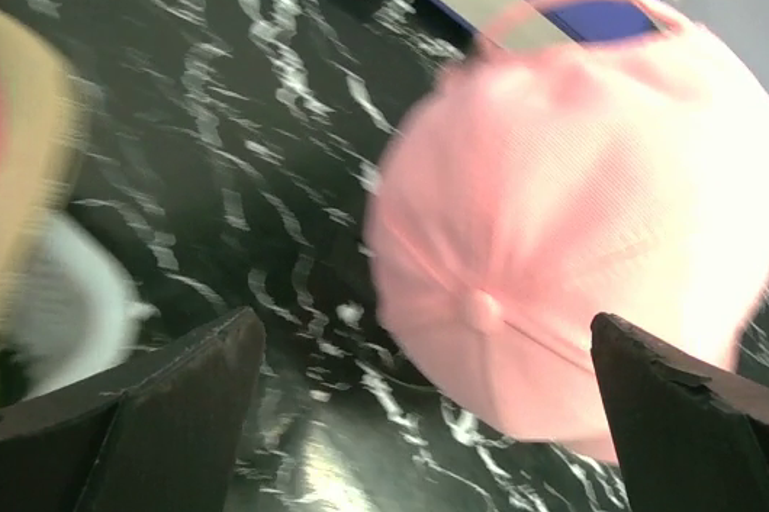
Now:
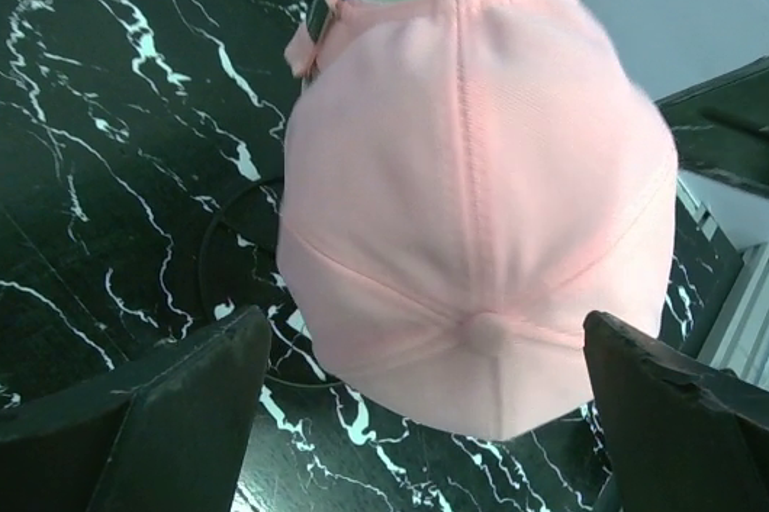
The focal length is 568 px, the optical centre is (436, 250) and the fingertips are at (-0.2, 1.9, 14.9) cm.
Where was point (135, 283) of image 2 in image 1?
[275, 282]
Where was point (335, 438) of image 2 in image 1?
[442, 434]
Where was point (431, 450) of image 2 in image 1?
[530, 455]
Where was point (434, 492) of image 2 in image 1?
[531, 496]
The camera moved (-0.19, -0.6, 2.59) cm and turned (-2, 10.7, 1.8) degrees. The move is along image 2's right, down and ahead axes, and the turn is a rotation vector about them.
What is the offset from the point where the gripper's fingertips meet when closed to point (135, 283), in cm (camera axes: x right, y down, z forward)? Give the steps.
In image 1: (275, 282)
Lens distortion: small, but there's too little parallax to triangulate reliably
Depth by eye ≈ 31.4 cm
Right of the camera ≈ -16.8 cm
Down from the camera ≈ 1.9 cm
From the fingertips = (right, down, depth) - fingertips = (-16.8, 1.9, 31.4) - (-0.2, 1.9, 14.9) = (-16.6, 0.0, 16.5) cm
Between the fingers? no
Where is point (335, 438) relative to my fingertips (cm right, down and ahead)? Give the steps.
In image 1: (442, 434)
Lens distortion: small
Without the rotation = (442, 434) rotated by (2, -10.7, -1.8) degrees = (341, 416)
Disparity in y = 416 - 438 = -22 px
Pixels from centre = 416 - 250 = 166 px
Depth = (focal length × move down - pixels from centre × move ahead) / disparity = (568 × (-0.6) - 166 × 2.59) / (-22) = (-340.8 - 429.94) / (-22) = -770.74 / (-22) = 35.0 cm
Right of the camera = (x - centre x) × depth / focal length = (335 - 436) × 35.0 / 568 = -6.2 cm
Down from the camera = (y - centre y) × depth / focal length = (438 - 250) × 35.0 / 568 = 11.6 cm
From the fingertips = (right, down, depth) - fingertips = (-6.2, 11.6, 35.0) - (-0.2, 1.9, 14.9) = (-6.0, 9.7, 20.1) cm
Between the fingers? no
